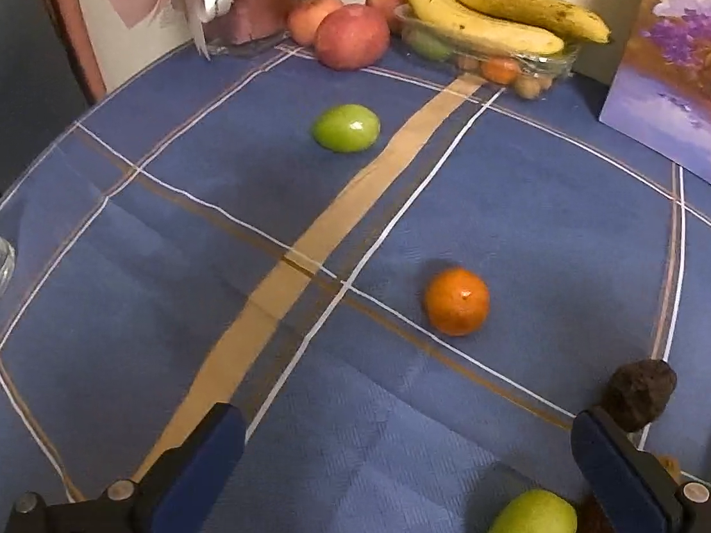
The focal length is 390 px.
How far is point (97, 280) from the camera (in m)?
0.222
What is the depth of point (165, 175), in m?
0.274
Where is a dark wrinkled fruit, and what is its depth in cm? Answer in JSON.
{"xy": [638, 390], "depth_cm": 17.3}
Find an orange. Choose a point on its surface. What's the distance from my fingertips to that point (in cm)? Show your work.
Where the fingertips would meet: pixel (402, 392), depth: about 13.1 cm
Orange: pixel (456, 300), depth: about 20.0 cm
Ahead = object depth - fingertip depth = 20.0 - 13.1 = 6.9 cm
Right of the fingertips: about 2.7 cm
Down from the fingertips: about -3.0 cm
Straight-line distance = sqrt(ahead^2 + right^2 + down^2) = sqrt(6.9^2 + 2.7^2 + (-3.0)^2) = 8.0 cm
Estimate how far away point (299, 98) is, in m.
0.326
